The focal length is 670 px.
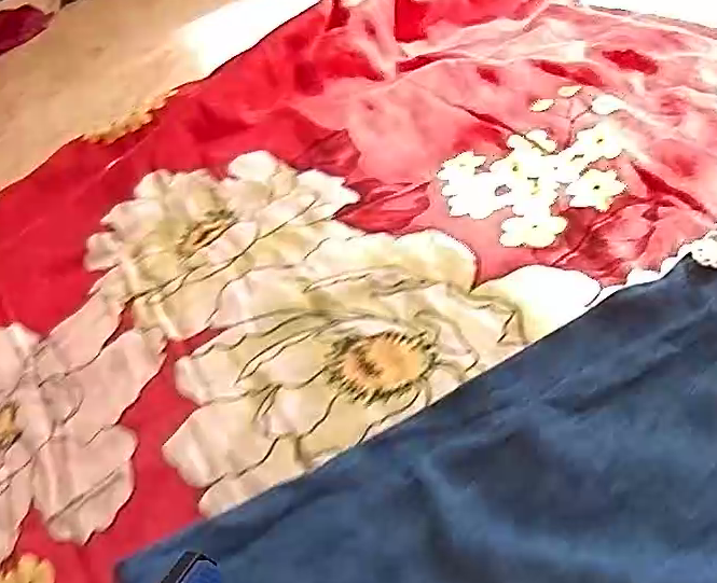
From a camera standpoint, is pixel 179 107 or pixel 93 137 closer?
pixel 179 107

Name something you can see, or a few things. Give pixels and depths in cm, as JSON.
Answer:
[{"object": "red floral bedspread", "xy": [266, 211], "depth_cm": 36.1}]

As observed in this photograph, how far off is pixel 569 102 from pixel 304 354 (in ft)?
0.678

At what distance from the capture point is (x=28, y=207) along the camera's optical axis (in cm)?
45.3

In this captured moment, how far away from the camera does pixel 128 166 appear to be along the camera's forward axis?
1.355 feet

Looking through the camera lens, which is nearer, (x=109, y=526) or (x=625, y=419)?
(x=625, y=419)

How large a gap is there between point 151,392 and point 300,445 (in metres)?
0.081

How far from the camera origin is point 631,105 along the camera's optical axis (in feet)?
1.091

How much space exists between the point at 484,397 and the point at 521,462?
2.9 cm

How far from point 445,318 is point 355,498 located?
9.3cm

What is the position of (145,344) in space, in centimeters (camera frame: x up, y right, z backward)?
(-2.2, -10.2, -30.4)

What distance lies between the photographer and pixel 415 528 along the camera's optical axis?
0.189 m

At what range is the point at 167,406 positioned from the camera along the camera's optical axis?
27.0 cm

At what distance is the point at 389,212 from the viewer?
13.22 inches

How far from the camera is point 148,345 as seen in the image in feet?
0.996

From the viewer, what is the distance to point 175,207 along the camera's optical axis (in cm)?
38.5

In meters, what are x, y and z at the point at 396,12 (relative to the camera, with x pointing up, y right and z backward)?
(0.206, 0.021, -0.459)

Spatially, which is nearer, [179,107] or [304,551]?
[304,551]
